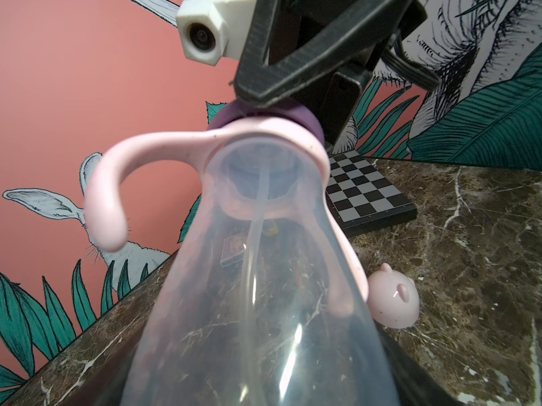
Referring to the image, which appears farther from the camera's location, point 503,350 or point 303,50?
point 503,350

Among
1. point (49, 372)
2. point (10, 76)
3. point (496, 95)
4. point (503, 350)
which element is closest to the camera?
point (503, 350)

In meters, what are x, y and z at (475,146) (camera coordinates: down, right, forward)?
(-0.126, 0.483, 0.577)

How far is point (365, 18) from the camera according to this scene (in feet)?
0.29

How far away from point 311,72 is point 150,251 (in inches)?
23.51

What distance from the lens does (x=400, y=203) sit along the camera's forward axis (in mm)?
459

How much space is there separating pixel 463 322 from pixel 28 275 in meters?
0.70

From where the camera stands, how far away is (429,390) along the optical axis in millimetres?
64

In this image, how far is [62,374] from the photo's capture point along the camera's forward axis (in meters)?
0.39

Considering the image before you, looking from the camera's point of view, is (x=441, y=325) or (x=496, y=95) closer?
(x=441, y=325)

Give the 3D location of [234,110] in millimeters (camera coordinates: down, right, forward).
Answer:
(-37, -16, 95)

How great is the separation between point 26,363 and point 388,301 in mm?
662

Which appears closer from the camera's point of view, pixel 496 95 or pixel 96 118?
pixel 96 118

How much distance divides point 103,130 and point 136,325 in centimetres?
37.8

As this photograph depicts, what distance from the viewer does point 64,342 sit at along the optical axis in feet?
1.50

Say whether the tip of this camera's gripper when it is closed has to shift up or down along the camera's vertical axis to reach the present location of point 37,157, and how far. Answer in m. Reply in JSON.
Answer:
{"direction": "up", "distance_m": 0.125}

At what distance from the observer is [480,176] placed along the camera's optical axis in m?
0.50

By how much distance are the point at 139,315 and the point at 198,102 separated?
49.9 centimetres

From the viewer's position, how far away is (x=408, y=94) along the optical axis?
59.8cm

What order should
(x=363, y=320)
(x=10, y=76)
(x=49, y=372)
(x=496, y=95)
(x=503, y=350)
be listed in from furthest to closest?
(x=496, y=95)
(x=49, y=372)
(x=10, y=76)
(x=503, y=350)
(x=363, y=320)

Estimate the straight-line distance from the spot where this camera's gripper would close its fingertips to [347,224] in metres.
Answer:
0.39

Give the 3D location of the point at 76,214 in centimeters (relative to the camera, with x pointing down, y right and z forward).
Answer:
(2.2, -39.9, 43.8)

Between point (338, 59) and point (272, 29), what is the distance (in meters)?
0.03

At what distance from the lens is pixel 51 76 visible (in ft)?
1.24

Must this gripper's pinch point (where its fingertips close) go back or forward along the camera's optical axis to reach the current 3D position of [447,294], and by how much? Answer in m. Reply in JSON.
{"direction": "forward", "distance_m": 0.246}

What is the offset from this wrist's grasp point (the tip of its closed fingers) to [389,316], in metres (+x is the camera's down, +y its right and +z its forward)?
(0.092, 0.162, 0.221)

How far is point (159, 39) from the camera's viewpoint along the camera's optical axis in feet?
1.65
